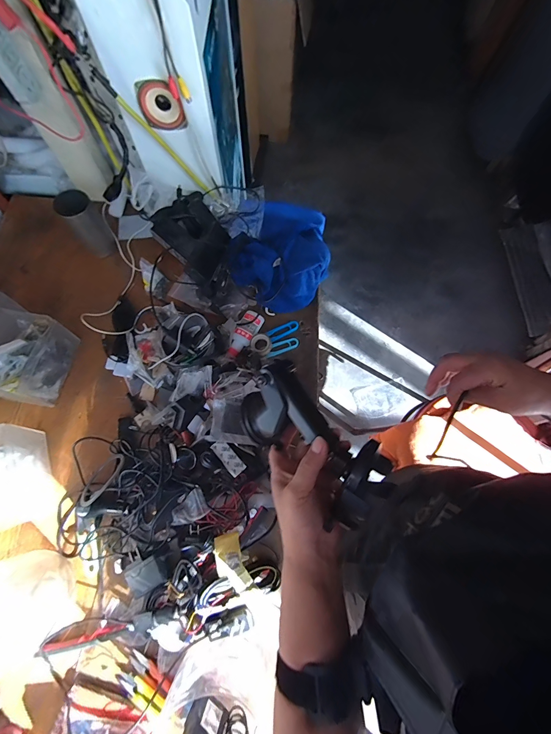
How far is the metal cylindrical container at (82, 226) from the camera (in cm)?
63.8
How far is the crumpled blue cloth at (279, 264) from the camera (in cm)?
64.0
